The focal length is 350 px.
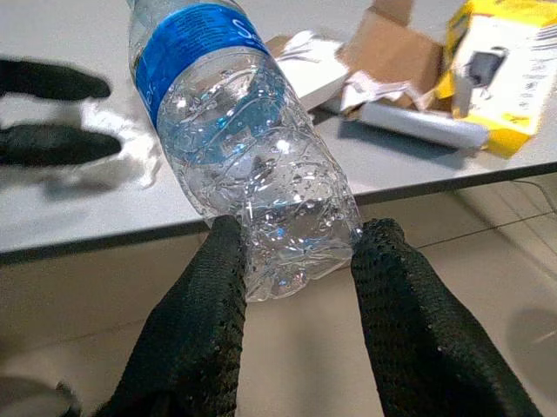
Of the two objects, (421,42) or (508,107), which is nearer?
(508,107)

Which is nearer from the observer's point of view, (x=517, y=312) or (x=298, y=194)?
(x=298, y=194)

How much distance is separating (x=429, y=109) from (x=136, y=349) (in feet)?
0.986

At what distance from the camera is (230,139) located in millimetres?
105

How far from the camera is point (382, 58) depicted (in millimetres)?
380

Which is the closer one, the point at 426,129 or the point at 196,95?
the point at 196,95

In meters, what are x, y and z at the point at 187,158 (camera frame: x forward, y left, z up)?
(0.111, 0.029, 0.015)

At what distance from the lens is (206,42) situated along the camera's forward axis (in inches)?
4.38

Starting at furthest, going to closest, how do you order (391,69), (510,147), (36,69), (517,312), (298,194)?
1. (517,312)
2. (391,69)
3. (510,147)
4. (36,69)
5. (298,194)

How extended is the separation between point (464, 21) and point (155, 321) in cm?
40.5

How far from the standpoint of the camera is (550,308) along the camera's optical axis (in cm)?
90.0

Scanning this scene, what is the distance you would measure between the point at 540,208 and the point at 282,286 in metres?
1.331

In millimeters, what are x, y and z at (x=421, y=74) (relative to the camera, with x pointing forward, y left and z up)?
(376, -153, 141)

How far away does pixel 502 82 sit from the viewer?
321 mm

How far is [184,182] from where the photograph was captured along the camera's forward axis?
0.115 metres

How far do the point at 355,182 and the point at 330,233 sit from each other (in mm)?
186

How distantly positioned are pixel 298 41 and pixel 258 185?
0.949ft

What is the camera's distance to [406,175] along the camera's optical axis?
0.941 ft

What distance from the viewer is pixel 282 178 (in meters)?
0.100

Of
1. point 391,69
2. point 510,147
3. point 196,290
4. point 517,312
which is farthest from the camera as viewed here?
point 517,312

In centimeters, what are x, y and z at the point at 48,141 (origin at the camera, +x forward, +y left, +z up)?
(17.9, 11.8, 3.3)

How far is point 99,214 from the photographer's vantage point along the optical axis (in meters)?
0.236

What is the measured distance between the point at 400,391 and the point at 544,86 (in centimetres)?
34.6
